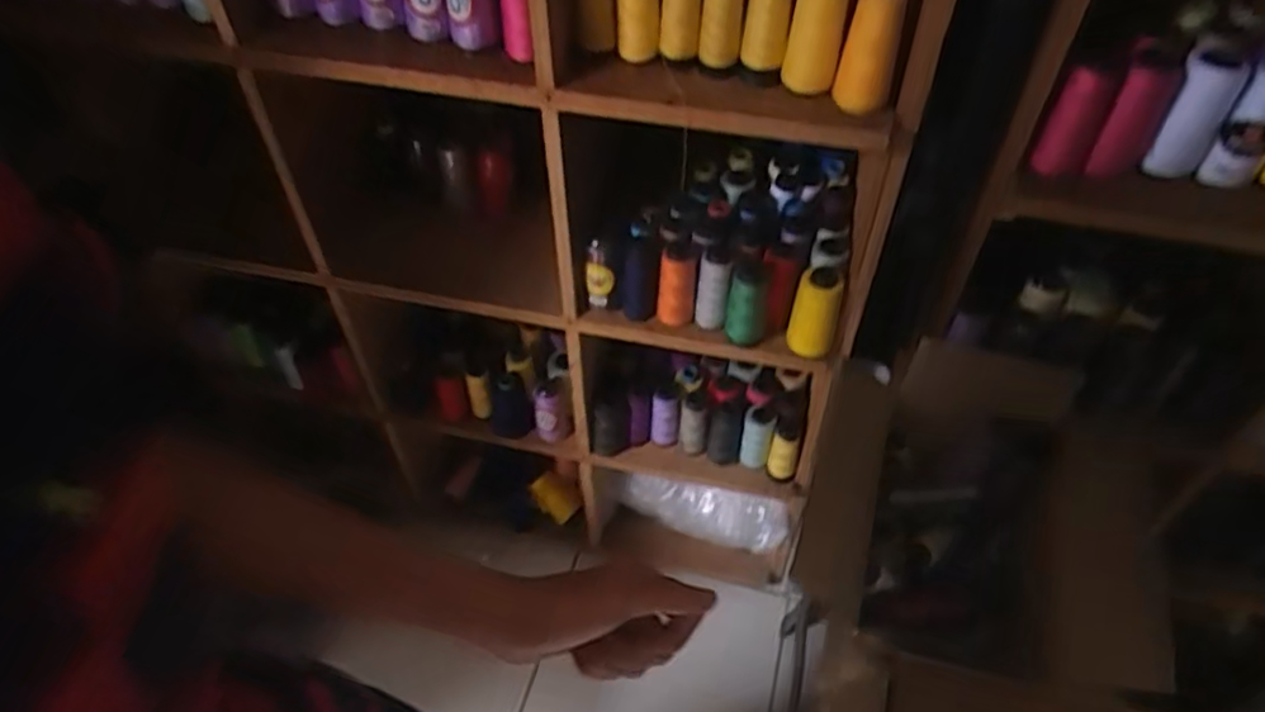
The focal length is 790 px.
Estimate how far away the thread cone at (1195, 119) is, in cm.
69.9
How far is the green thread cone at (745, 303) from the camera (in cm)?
94.0
